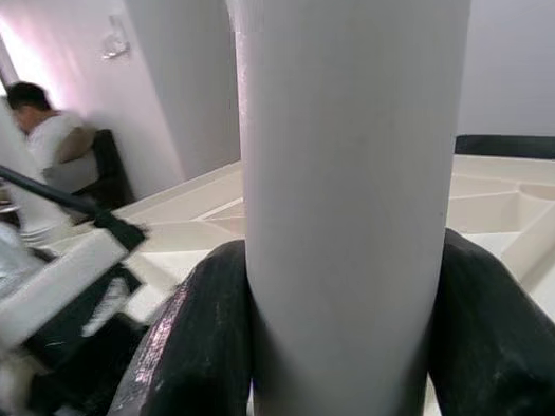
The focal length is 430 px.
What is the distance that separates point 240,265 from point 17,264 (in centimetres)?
13.8

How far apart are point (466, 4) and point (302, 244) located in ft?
0.139

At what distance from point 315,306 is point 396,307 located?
0.012 metres

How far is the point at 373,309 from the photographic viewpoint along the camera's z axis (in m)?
0.063

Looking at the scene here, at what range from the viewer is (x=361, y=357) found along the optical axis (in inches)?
2.56

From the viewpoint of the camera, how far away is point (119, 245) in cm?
14.7

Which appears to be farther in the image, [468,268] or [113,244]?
[113,244]

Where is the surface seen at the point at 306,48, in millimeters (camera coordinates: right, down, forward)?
(4, -22, 58)

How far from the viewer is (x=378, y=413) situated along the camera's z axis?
6.9cm

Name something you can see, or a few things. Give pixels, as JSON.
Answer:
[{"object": "person", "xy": [39, 133]}]

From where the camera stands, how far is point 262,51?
62 millimetres

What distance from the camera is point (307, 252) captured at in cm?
6.3

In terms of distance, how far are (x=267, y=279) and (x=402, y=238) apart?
22 mm

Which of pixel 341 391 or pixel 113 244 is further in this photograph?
pixel 113 244

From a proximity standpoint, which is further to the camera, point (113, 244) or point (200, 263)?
point (113, 244)

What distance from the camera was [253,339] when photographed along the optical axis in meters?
0.074

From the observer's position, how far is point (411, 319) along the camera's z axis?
66mm

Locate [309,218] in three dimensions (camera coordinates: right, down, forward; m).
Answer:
(0.005, 0.001, 0.062)
